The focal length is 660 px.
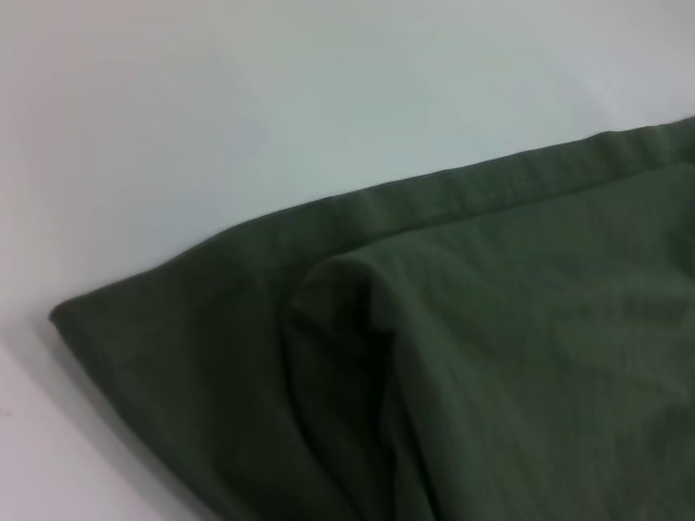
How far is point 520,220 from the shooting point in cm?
32.5

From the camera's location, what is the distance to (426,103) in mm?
346

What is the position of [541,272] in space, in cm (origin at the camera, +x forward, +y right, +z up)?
(30.8, 9.3, -0.4)

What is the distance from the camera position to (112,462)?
180 mm

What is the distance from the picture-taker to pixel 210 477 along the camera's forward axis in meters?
0.189

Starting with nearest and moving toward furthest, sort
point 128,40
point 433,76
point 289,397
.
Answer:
point 289,397, point 128,40, point 433,76

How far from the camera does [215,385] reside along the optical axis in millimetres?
203

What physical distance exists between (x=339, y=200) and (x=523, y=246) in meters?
0.097

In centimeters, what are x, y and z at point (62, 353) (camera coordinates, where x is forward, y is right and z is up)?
(18.9, -7.9, -2.5)

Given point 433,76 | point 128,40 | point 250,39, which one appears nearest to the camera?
point 128,40

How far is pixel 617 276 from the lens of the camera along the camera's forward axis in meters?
0.343

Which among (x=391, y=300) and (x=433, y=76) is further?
(x=433, y=76)

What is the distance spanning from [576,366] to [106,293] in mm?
196

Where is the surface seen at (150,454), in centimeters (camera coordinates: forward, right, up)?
(18.5, -5.3, -5.3)

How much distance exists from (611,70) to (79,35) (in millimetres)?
378

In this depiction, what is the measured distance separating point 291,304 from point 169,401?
5.3cm

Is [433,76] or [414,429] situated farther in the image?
[433,76]

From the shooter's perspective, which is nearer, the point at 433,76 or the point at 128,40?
the point at 128,40

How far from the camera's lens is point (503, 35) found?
1.411ft

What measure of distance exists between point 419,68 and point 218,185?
0.533 ft

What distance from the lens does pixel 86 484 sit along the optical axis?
0.572 feet

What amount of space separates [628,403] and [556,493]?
7.0 cm

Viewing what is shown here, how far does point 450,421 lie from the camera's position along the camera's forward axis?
0.220m
